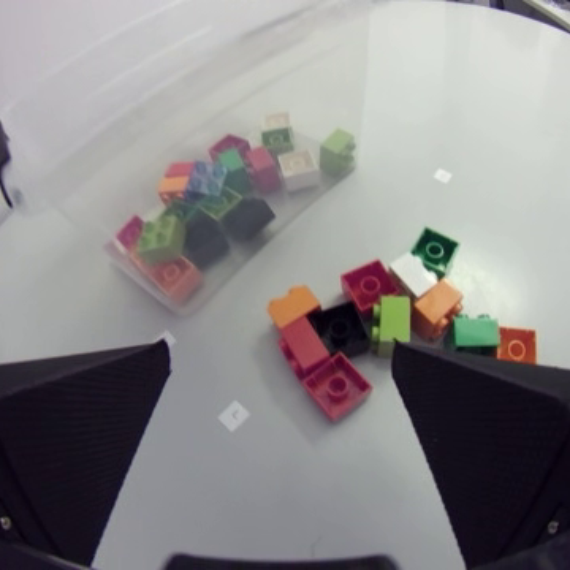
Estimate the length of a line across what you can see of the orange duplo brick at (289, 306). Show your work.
Physical span ≈ 3.2 cm
Endpoints: (270, 316), (314, 294)
Apparent span = √((314 - 270)² + (316 - 294)²) = 49 px
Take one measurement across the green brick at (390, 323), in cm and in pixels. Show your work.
Physical span ≈ 3.8 cm
Endpoints: (390, 296), (390, 355)
Apparent span = 355 - 296 = 59 px
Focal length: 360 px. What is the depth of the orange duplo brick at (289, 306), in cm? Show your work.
Distance from the camera = focal length · physical span / apparent span = 360 · 3.2 / 49 = 23.5 cm
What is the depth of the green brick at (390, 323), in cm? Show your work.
Distance from the camera = focal length · physical span / apparent span = 360 · 3.8 / 59 = 23.2 cm
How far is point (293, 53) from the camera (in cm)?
19.3
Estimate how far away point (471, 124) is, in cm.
35.8
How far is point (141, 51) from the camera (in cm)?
26.9
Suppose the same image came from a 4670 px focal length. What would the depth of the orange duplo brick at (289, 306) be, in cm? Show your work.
Distance from the camera = focal length · physical span / apparent span = 4670 · 3.2 / 49 = 305.0 cm
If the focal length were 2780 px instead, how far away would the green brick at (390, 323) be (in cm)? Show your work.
Distance from the camera = focal length · physical span / apparent span = 2780 · 3.8 / 59 = 179.1 cm
